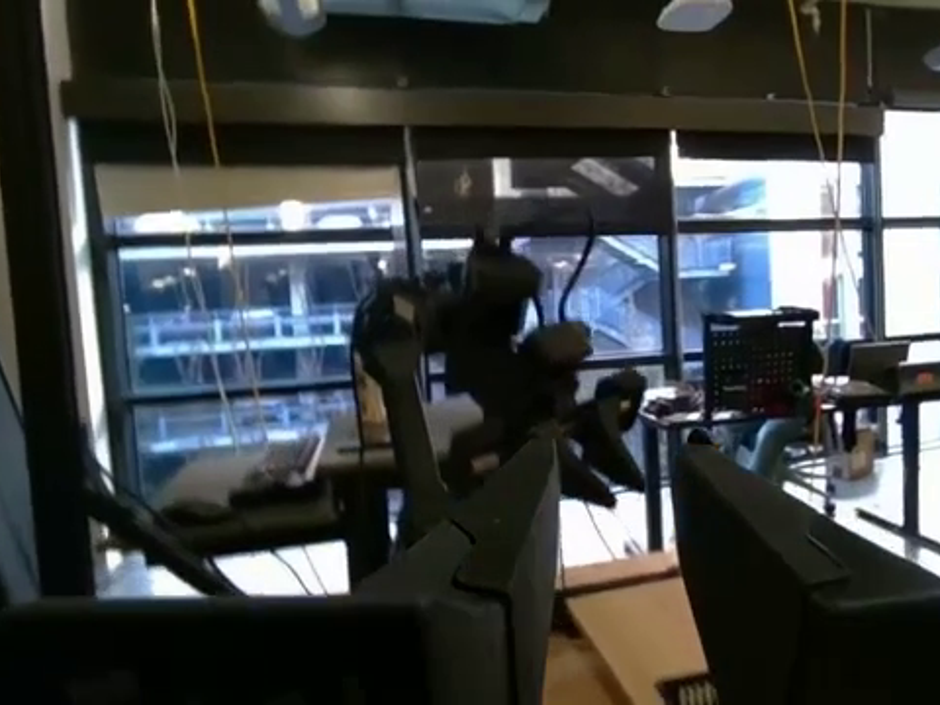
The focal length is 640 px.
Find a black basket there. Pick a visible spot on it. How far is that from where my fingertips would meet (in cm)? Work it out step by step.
Where the fingertips would meet: pixel (622, 461), depth ≈ 10.9 cm
Black basket there: pixel (756, 343), depth ≈ 258.1 cm
Forward = object depth - fingertip depth = 258.1 - 10.9 = 247.2 cm
Right of the fingertips ≈ 78.7 cm
Down from the fingertips ≈ -5.9 cm
Total distance = sqrt(forward^2 + right^2 + down^2) = sqrt(247.2^2 + 78.7^2 + (-5.9)^2) = 259.5 cm
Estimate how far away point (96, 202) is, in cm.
332.4
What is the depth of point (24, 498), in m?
2.641
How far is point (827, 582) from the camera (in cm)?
6.1
